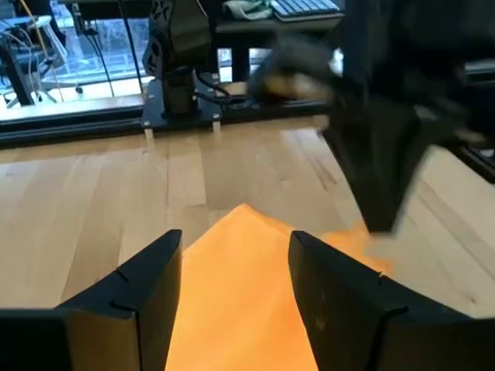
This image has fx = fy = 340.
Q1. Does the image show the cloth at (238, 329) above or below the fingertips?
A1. below

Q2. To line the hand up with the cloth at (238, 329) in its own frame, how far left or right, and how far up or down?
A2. right: 1.4 cm, down: 13.9 cm

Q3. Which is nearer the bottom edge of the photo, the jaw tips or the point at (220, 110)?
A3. the jaw tips

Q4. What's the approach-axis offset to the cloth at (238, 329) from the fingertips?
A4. 11.3 cm

